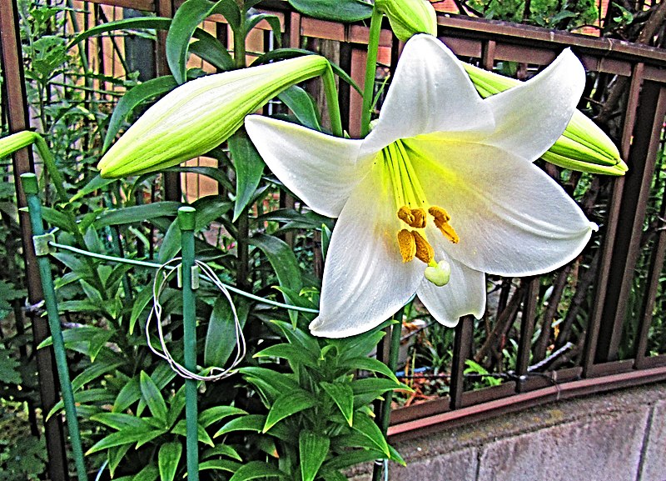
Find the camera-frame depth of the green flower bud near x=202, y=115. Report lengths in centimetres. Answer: 35.1 centimetres
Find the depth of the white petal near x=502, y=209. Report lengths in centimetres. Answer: 41.4 centimetres
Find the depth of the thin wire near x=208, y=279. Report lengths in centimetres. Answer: 48.6 centimetres
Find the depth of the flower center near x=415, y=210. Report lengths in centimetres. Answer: 42.1 centimetres
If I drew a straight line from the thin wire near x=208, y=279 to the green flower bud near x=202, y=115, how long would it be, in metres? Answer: 0.157 metres
